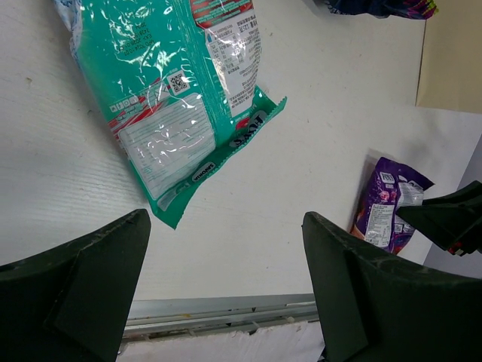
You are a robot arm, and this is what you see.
**How far forward along the tool axis does the small purple packet at column 395, row 186 sit relative to the gripper's fingertips? Use a full sentence.**
Looking down the gripper's axis, the fingertips are behind the small purple packet at column 395, row 186 by 0.178 meters.

**How far are the fingers' ends from the teal packet at column 168, row 67? Use a full sentence.**
The distance separating the teal packet at column 168, row 67 from the fingertips is 0.096 meters.

**The small purple packet at column 395, row 186 is on the left or the right of the end effector? Use a full sentence.**
Relative to the gripper, the small purple packet at column 395, row 186 is on the right.

